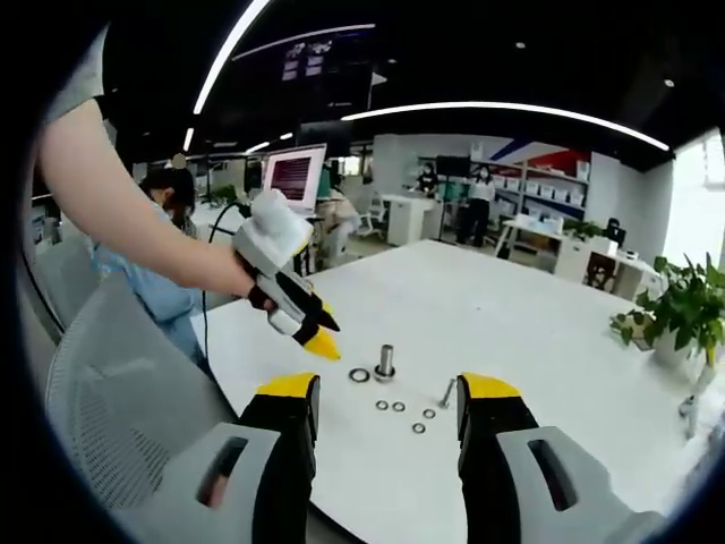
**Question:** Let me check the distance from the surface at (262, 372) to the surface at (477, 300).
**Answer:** 583 millimeters.

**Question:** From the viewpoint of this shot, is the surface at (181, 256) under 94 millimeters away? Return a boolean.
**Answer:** False

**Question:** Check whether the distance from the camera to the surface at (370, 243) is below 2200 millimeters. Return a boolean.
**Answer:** False

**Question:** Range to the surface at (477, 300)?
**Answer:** 658 millimeters.

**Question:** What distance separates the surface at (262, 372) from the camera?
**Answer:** 348 millimeters.

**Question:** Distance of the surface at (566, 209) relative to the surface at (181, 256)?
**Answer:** 5428 millimeters.

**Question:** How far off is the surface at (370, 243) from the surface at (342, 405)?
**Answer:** 3572 millimeters.

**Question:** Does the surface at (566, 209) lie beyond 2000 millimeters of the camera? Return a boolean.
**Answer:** True

